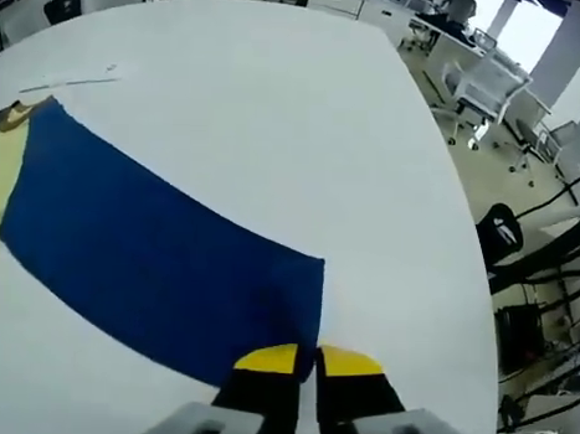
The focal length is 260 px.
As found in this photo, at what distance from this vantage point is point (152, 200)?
0.570 feet

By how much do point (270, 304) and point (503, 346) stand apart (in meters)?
1.590

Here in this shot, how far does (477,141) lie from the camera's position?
1.983 meters

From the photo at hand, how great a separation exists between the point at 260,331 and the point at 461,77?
210.1cm

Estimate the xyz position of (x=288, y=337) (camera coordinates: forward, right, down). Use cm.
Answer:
(12.4, -0.1, 6.2)

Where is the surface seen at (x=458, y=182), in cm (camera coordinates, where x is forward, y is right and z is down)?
(25.6, 19.5, -4.1)

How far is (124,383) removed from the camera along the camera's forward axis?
0.106 m

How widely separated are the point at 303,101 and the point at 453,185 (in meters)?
0.197

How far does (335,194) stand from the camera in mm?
209

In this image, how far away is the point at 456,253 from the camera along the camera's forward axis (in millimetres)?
198

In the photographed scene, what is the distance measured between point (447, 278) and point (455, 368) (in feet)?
0.248

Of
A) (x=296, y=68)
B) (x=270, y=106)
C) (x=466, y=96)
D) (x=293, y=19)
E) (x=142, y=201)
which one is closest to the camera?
(x=142, y=201)

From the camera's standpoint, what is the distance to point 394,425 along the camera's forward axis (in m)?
0.048

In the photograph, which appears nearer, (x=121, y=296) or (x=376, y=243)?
(x=121, y=296)

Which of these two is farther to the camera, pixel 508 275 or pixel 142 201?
pixel 508 275

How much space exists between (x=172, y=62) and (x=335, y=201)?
1.020ft

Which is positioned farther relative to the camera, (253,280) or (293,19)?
(293,19)

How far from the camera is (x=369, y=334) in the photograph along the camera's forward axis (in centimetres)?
15.0

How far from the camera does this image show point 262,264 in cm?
15.7

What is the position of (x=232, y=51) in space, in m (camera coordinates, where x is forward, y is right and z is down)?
(0.339, -0.091, -0.256)

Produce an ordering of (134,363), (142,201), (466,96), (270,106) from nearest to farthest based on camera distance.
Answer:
(134,363), (142,201), (270,106), (466,96)

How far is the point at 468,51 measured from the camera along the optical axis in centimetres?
159.0

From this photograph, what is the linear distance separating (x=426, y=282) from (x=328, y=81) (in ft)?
0.929
